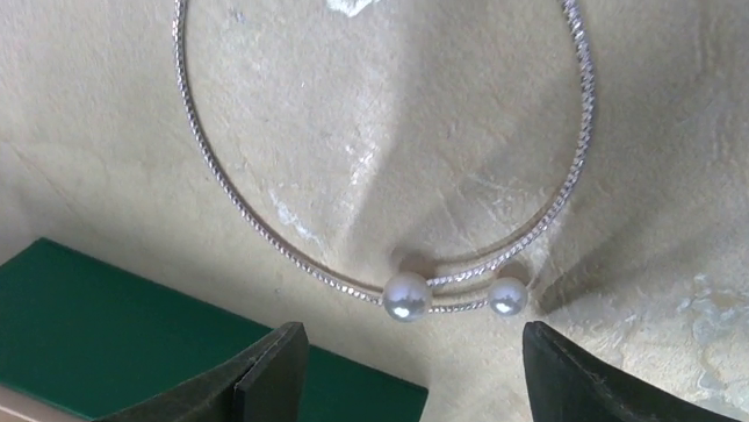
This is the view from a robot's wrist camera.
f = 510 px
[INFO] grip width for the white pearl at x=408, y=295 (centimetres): 1.5
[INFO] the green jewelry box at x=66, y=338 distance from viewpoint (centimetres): 17.7
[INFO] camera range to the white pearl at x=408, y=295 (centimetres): 15.0
